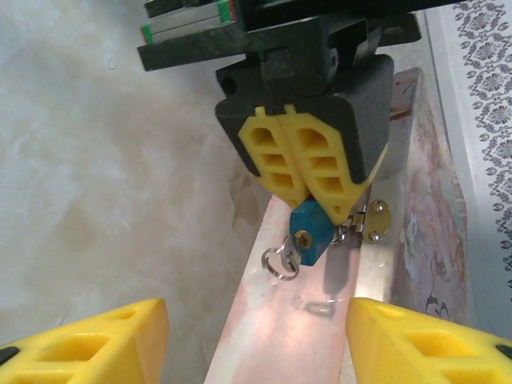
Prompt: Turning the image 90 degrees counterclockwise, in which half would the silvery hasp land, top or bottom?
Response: top

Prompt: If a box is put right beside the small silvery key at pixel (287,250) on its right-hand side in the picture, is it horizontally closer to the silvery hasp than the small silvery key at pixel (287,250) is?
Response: yes

